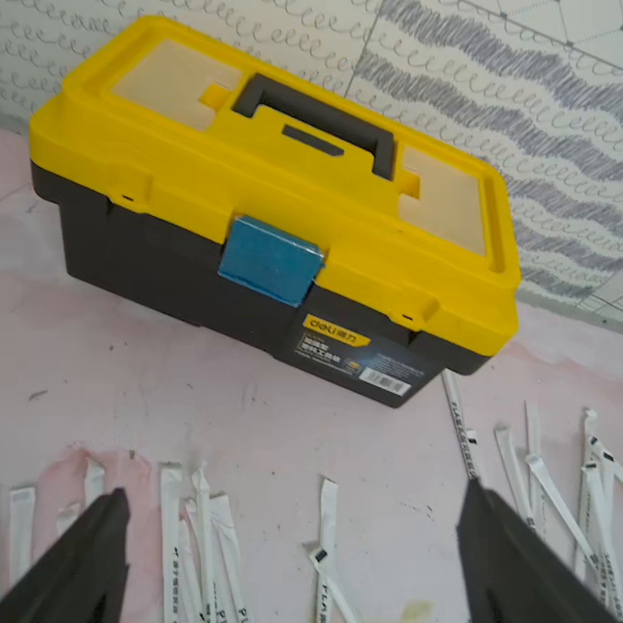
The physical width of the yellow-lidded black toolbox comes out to 223 millimeters.
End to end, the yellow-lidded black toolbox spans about 363 millimeters.
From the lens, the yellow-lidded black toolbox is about 316 millimeters away.
